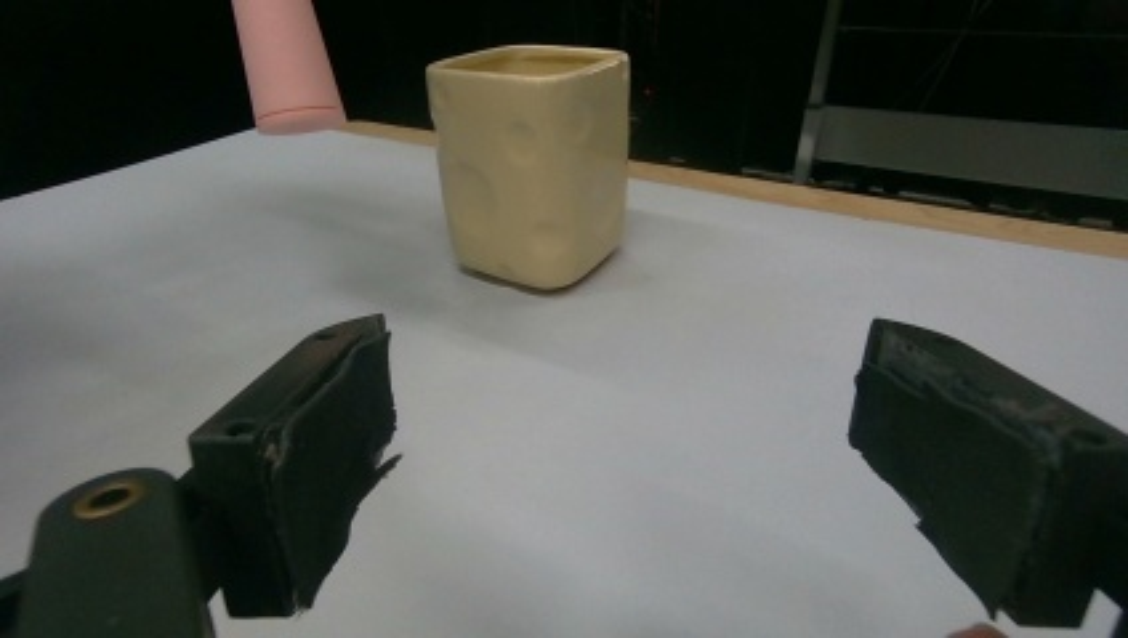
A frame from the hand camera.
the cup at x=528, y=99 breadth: 9.7 cm
